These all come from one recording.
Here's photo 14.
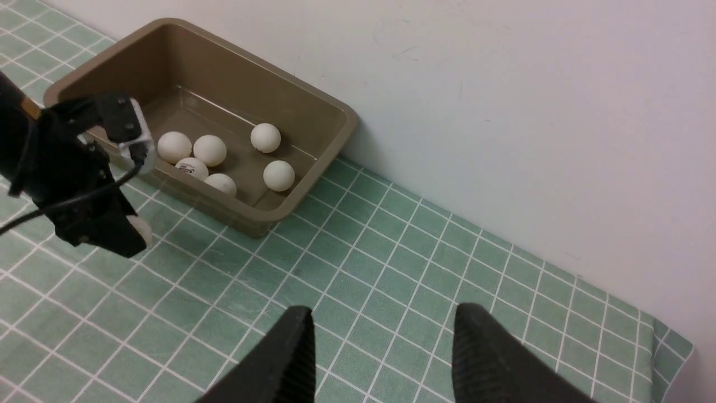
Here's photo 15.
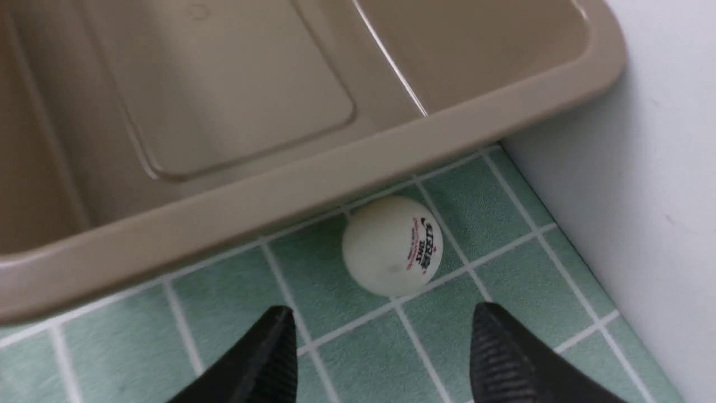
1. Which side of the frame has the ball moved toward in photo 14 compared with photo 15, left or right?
left
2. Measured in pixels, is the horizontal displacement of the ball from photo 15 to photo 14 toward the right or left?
left
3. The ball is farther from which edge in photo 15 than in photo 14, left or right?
left
